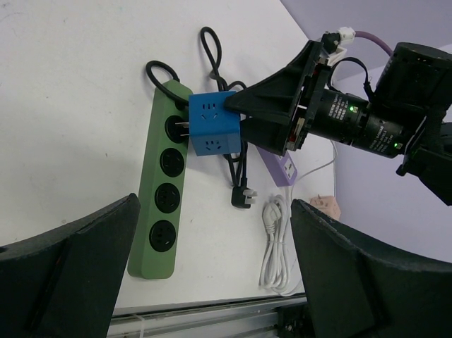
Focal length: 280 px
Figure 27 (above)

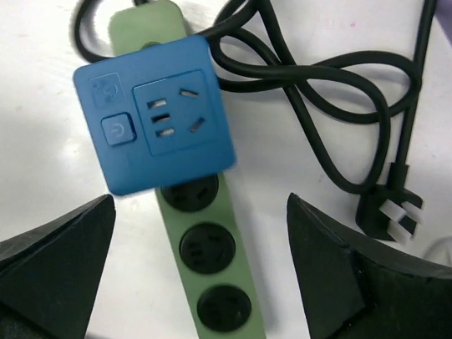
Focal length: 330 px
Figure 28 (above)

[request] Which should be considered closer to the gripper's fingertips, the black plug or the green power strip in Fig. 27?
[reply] green power strip
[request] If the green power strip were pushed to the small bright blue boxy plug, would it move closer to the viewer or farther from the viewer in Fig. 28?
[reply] closer
